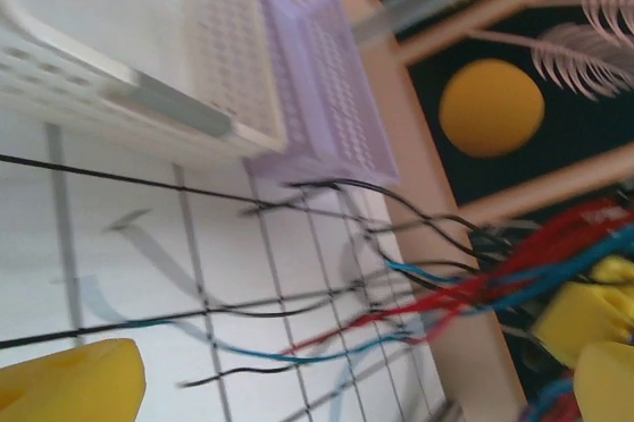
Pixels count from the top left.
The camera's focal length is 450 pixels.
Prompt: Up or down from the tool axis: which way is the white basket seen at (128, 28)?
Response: up

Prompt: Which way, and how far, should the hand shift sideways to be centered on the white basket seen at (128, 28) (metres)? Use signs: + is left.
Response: 0.187

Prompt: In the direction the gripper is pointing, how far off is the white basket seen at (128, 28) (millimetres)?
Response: 320

